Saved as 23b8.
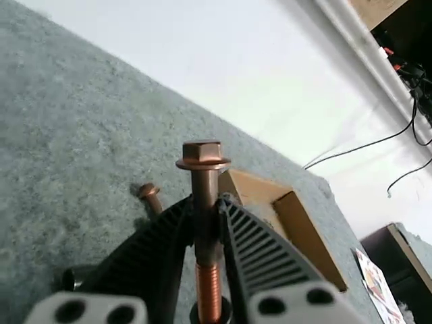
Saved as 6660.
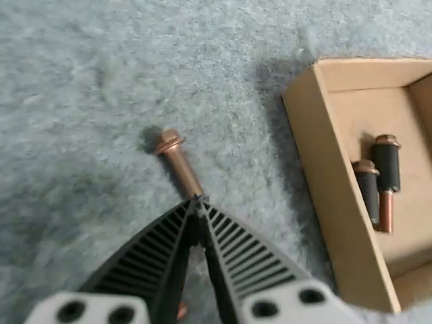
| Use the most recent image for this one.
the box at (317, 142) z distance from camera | 19.4 centimetres |
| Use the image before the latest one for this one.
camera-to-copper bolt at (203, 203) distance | 11.1 centimetres |
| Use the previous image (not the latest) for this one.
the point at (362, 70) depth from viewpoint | 54.8 centimetres |
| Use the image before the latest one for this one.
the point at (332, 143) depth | 69.0 centimetres |
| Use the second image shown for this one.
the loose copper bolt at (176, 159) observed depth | 17.0 centimetres |
